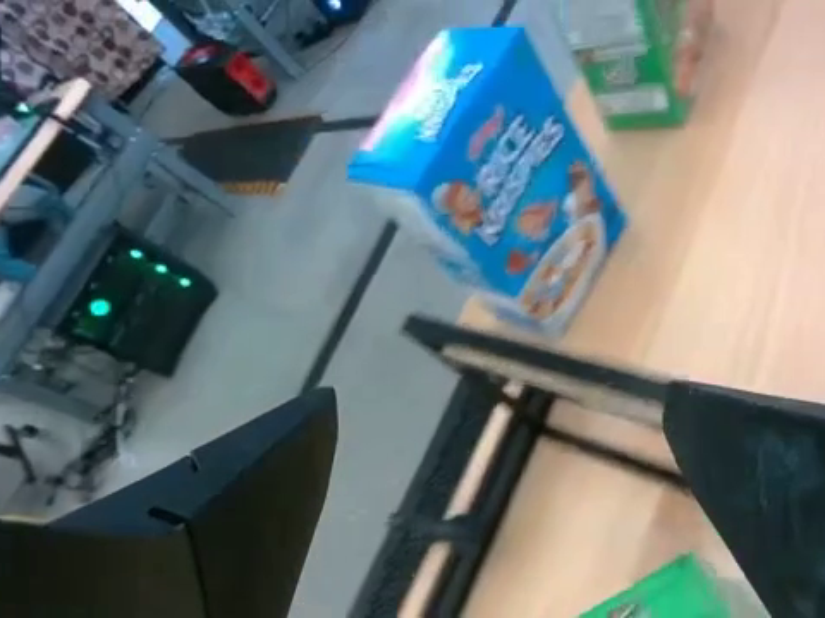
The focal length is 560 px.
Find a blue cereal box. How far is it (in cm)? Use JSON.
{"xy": [478, 169], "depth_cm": 20.5}
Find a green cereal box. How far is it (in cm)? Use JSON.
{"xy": [635, 36], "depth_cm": 24.9}
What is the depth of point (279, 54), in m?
3.38
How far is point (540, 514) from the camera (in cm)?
25.5
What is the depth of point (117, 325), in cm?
253.0
